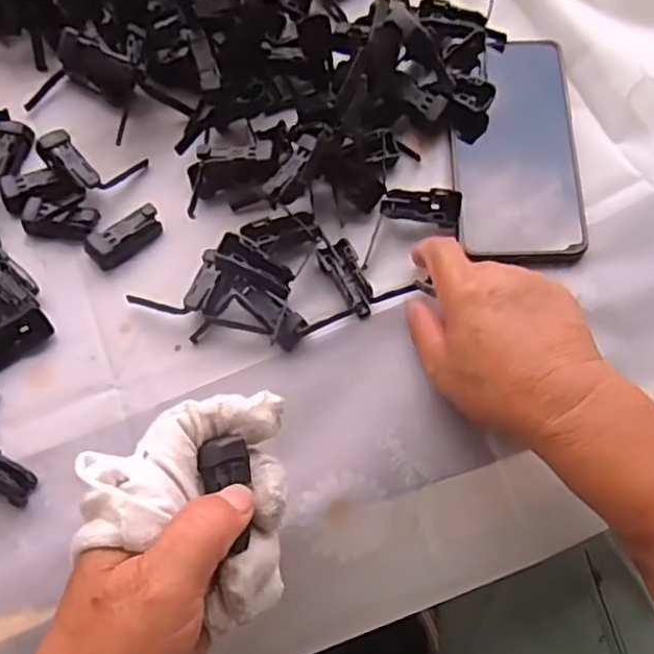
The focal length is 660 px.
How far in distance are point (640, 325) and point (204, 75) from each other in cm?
30.2

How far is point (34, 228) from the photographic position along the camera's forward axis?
426mm

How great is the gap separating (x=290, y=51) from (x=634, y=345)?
28.9cm

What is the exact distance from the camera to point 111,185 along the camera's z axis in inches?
17.44

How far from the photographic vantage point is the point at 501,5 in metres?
0.501

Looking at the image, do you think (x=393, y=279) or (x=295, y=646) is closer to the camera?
(x=295, y=646)

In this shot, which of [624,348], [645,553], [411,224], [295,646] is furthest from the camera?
[411,224]

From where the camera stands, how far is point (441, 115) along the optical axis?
448mm

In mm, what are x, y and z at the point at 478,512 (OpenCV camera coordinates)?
(84, 103, 356)

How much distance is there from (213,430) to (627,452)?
0.185 metres

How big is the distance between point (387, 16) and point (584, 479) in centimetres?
29.5

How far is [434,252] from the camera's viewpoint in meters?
0.363

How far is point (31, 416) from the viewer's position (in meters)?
0.380

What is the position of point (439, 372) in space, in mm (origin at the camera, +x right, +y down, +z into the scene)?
(59, 25, 344)

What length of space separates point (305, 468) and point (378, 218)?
164 millimetres

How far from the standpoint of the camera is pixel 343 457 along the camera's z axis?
0.359 meters

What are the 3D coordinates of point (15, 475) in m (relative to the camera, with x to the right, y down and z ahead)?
(-0.166, 0.080, 0.349)

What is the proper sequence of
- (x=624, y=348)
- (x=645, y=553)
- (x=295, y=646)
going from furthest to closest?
(x=624, y=348) > (x=295, y=646) > (x=645, y=553)

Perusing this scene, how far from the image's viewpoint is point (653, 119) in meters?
0.443

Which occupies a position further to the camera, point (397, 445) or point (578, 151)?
point (578, 151)

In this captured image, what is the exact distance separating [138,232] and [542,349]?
254 millimetres

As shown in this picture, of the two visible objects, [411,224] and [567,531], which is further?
[411,224]

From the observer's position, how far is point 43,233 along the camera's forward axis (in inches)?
16.78
